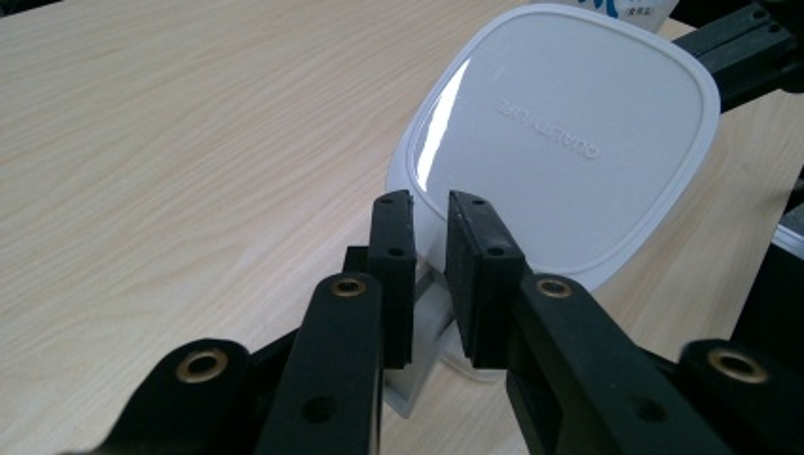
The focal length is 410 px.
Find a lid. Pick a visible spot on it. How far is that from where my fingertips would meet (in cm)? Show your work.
Where the fingertips would meet: pixel (438, 235), depth ≈ 11.2 cm
Lid: pixel (562, 127), depth ≈ 11.1 cm
Forward = object depth - fingertip depth = 11.1 - 11.2 = -0.1 cm
Right of the fingertips ≈ 3.3 cm
Down from the fingertips ≈ -2.9 cm
Distance = √(forward² + right² + down²) = √((-0.1)² + 3.3² + (-2.9)²) = 4.4 cm
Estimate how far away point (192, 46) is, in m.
0.362
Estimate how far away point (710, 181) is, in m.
0.305
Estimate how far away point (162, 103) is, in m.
0.315
